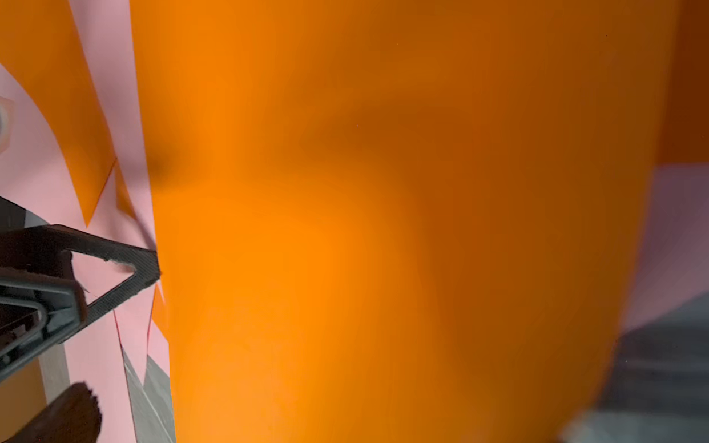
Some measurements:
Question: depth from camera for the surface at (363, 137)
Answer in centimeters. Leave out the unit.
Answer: 11.3

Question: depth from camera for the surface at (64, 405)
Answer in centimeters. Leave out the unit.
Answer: 7.7

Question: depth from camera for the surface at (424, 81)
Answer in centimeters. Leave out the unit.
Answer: 9.9

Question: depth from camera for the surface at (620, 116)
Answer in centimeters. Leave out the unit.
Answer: 8.2

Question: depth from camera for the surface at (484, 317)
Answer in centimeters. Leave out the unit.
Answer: 10.4

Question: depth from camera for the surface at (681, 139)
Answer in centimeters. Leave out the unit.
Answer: 7.8

